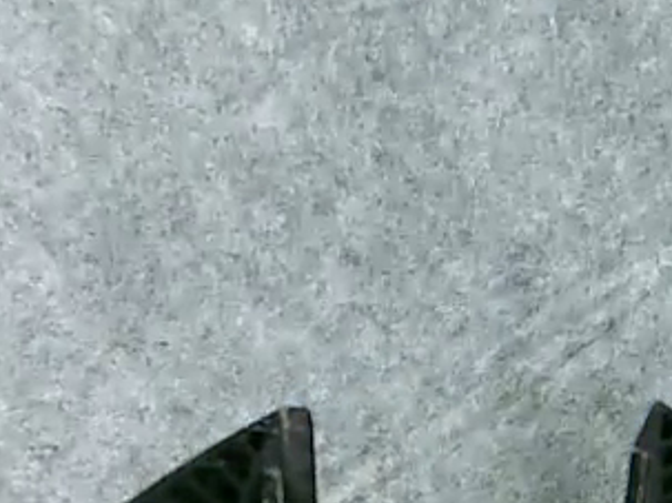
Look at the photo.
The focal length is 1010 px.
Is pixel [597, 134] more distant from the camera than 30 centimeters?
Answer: Nope.
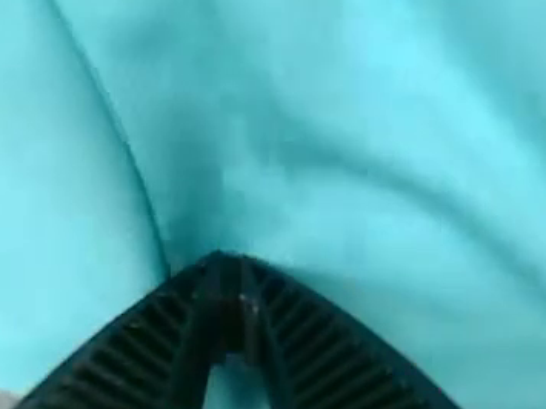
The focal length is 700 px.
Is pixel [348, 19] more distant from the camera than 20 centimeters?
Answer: Nope.
